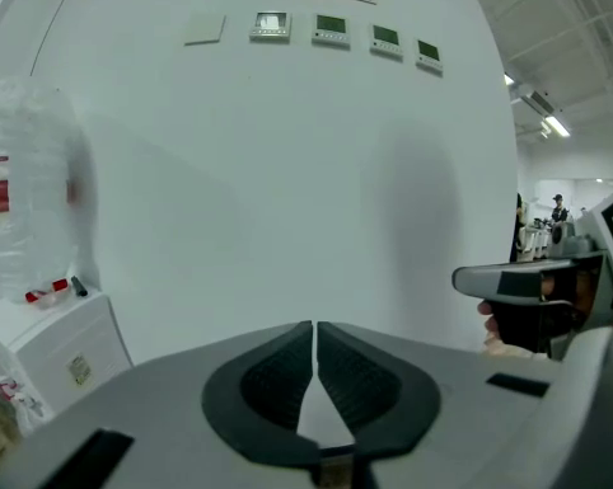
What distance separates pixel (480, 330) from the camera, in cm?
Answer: 52.7 cm.
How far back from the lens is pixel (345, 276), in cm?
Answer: 41.1 cm from the camera.
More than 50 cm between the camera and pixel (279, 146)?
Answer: no
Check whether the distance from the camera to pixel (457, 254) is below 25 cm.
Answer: no
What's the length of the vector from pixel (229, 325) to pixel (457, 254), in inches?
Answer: My estimate is 23.6 in.
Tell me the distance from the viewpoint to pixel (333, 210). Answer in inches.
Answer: It's roughly 14.8 in from the lens.
